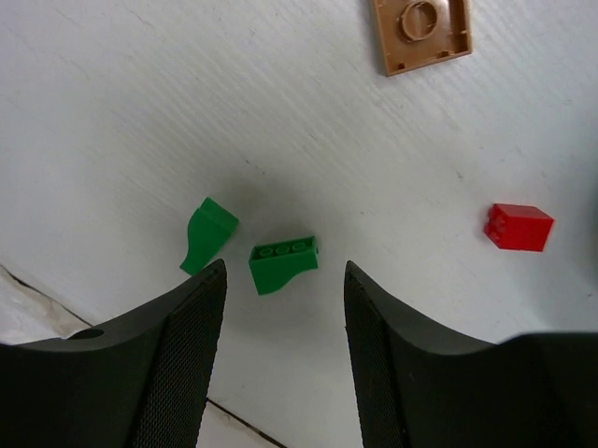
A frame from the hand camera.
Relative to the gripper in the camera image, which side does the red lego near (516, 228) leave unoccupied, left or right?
Left
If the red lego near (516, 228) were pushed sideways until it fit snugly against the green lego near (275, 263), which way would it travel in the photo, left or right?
Left
